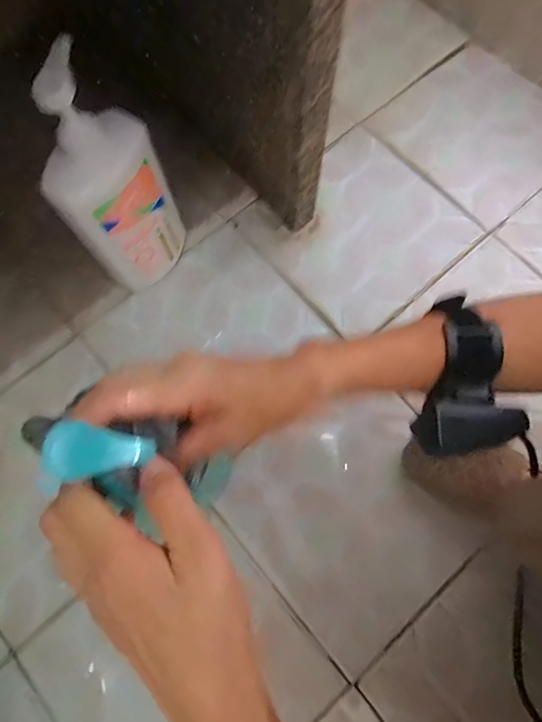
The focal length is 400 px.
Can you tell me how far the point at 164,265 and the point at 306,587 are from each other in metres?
0.409

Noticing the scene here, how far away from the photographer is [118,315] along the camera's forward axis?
19.97 inches

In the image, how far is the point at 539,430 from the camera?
1.559 ft

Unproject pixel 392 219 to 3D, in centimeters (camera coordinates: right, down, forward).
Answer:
(16.7, -19.4, 54.8)

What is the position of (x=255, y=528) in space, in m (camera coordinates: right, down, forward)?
(-0.017, 0.191, 0.455)

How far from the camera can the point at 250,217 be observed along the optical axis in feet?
1.792

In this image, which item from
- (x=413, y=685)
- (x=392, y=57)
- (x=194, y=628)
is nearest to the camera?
(x=194, y=628)

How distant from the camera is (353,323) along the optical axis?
508 mm

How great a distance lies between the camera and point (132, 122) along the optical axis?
0.371m

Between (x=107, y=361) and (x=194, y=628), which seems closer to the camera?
(x=194, y=628)

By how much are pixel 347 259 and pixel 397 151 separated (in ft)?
0.584

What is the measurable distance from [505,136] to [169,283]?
52.0cm

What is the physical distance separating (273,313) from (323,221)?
15.7 cm

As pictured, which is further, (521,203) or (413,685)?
(521,203)

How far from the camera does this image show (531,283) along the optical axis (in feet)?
1.684

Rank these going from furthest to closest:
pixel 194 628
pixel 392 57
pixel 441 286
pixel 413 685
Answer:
pixel 392 57 > pixel 441 286 > pixel 413 685 > pixel 194 628

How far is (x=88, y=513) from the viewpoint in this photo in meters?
0.200

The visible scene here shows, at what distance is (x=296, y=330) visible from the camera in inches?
19.59

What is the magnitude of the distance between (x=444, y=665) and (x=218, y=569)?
375mm

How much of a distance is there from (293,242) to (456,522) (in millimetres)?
395

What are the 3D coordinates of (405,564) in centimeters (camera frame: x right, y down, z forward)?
(15.0, 22.8, 44.6)

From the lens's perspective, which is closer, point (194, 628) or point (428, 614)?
point (194, 628)

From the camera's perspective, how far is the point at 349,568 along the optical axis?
1.475 ft
